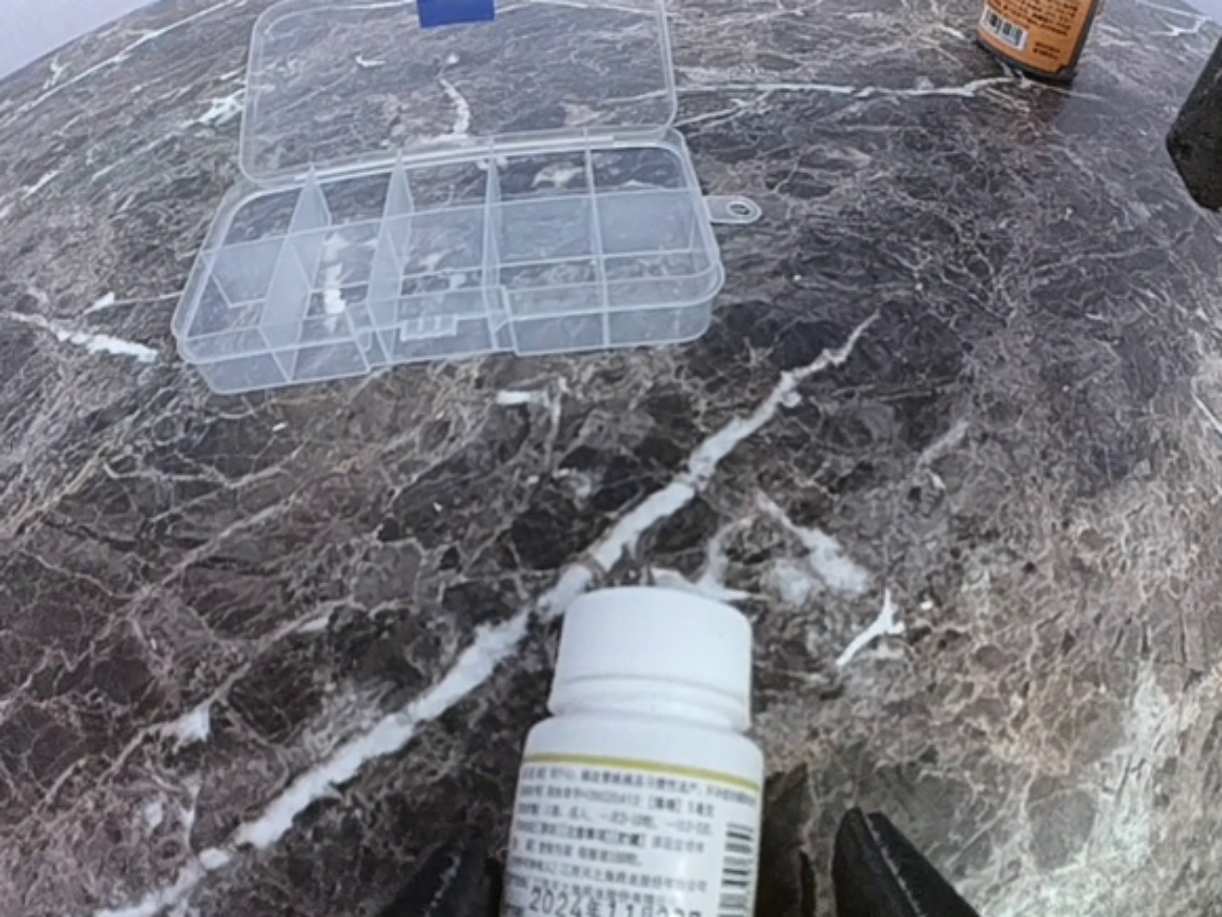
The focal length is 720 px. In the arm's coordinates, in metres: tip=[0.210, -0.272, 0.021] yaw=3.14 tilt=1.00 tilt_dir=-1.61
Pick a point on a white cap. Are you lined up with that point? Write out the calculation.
White cap: pixel (646, 636)
Going straight down, the gripper lands at: (672, 854)
Error right in the image ≈ -0.005 m
Error up in the image ≈ 0.026 m
Image right, in the arm's axes = (cos(yaw), sin(yaw)) = (cos(3.14), sin(3.14)) = (-1.000, 0.002)
Image up, in the arm's axes = (-sin(yaw), cos(yaw)) = (-0.002, -1.000)
Move = error right · image right + error up · image up = -0.005 · (-1.000, 0.002) + 0.026 · (-0.002, -1.000) = (0.005, -0.026) m
Goal = tip + move = (0.210, -0.272) + (0.005, -0.026) = (0.215, -0.298) m
Distance to move = √(0.005² + (-0.026)²) = 0.026 m
Lined up (within 0.02 m)? 0.026 ≥ 0.02, so no
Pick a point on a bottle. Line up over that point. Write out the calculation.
Bottle: pixel (638, 804)
Going straight down, the gripper lands at: (672, 854)
Error right in the image ≈ -0.006 m
Error up in the image ≈ 0.004 m
Image right, in the arm's axes = (cos(yaw), sin(yaw)) = (cos(3.14), sin(3.14)) = (-1.000, 0.002)
Image up, in the arm's axes = (-sin(yaw), cos(yaw)) = (-0.002, -1.000)
Move = error right · image right + error up · image up = -0.006 · (-1.000, 0.002) + 0.004 · (-0.002, -1.000) = (0.006, -0.004) m
Goal = tip + move = (0.210, -0.272) + (0.006, -0.004) = (0.216, -0.276) m
Distance to move = √(0.006² + (-0.004)²) = 0.007 m
Lined up before the move (within 0.02 m)? 0.007 < 0.02, so yes
